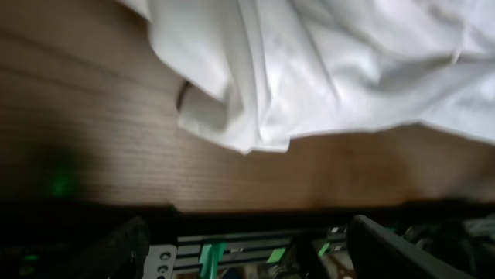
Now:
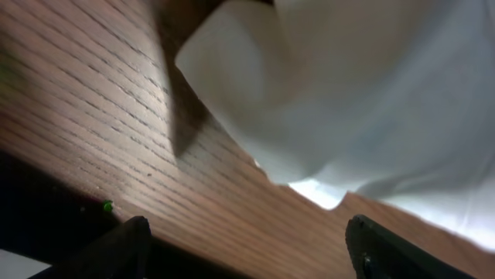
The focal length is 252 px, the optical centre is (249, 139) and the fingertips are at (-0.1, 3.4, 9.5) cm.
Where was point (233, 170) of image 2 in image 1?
[227, 156]
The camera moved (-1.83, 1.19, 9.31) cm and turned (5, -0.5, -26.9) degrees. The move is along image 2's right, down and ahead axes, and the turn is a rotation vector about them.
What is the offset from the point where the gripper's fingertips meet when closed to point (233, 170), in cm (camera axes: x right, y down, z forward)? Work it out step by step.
Match in image 1: (227, 156)
Lens distortion: small, but the point shifts too little to triangulate reliably
Depth by eye ≈ 11.5 cm
Right of the camera = (x - centre x) · depth / focal length = (233 - 249) · 11.5 / 252 = -0.7 cm
Down from the camera = (y - centre y) · depth / focal length = (170 - 139) · 11.5 / 252 = 1.4 cm
Offset = (right, down, depth) - fingertips = (-0.7, 1.4, 11.5) - (-0.1, 3.4, 9.5) = (-0.6, -2.0, 2.0) cm
Between the fingers? no
